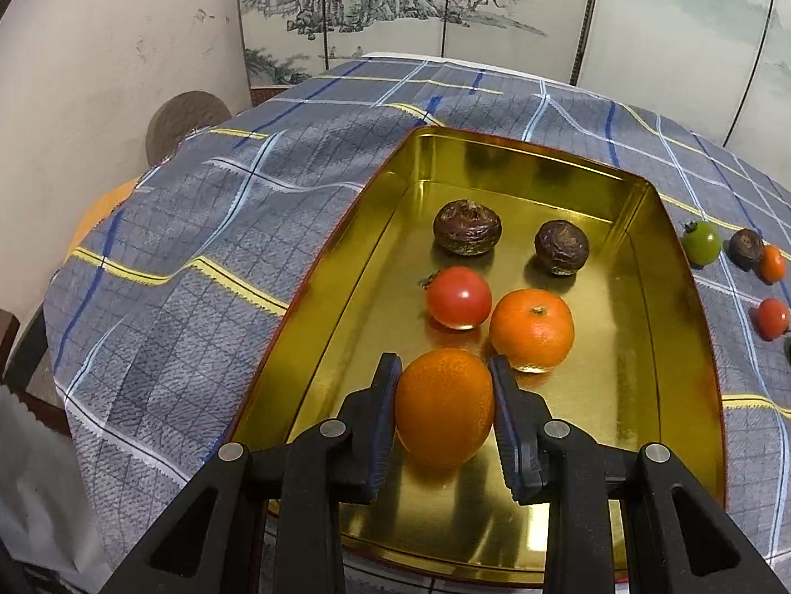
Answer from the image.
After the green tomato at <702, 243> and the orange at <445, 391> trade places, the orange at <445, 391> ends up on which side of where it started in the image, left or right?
right

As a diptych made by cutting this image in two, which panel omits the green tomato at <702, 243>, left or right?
left

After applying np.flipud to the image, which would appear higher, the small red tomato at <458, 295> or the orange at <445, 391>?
the orange

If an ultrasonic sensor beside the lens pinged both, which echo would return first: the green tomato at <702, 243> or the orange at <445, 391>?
the orange

